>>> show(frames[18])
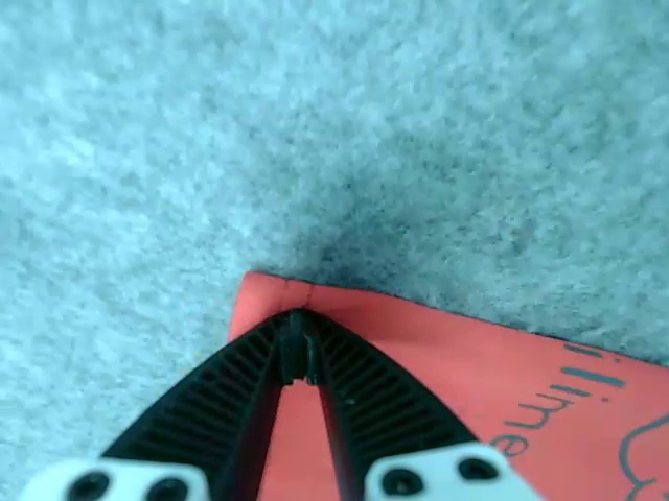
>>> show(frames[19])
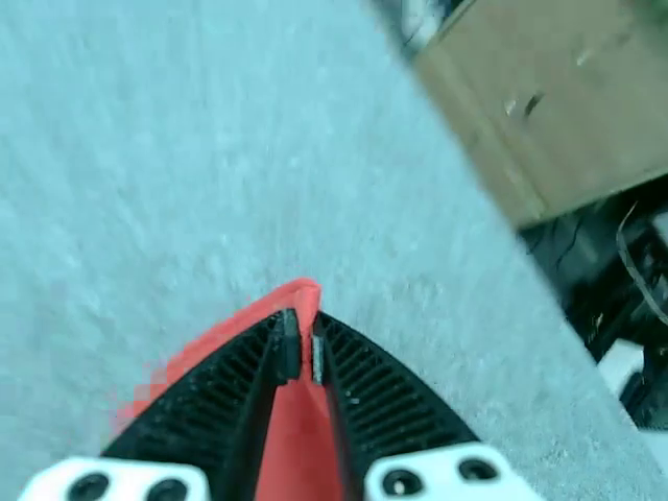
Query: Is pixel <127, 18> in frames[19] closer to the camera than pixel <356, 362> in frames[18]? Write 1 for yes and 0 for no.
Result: 0
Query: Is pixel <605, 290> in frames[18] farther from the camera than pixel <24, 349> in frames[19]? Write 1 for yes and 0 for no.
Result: 0
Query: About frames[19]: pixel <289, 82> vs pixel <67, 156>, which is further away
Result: Pixel <289, 82>
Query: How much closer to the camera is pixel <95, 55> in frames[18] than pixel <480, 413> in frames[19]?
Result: 28.0 cm
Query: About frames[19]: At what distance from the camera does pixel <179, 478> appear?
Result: ~7.2 cm
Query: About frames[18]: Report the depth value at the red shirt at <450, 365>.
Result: ~13.1 cm
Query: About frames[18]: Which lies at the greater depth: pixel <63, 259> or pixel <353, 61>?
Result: Pixel <63, 259>
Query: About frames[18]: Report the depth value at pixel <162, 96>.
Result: ~9.4 cm
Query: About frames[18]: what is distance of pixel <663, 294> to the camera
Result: ~12.5 cm
